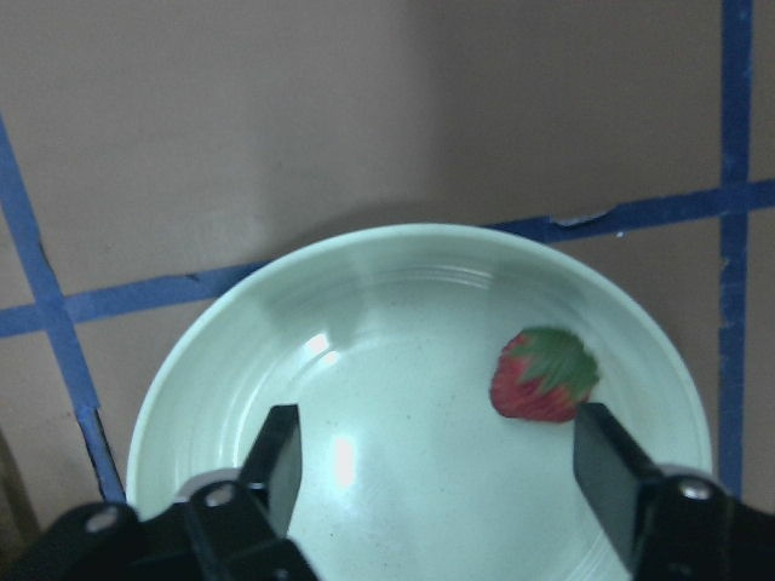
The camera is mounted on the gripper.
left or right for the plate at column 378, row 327 Left, as far as I can tell.
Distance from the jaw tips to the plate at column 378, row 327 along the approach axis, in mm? Estimated 37 mm.
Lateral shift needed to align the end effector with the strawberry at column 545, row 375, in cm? It's 3.5 cm right.
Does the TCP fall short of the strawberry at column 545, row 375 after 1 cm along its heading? Yes
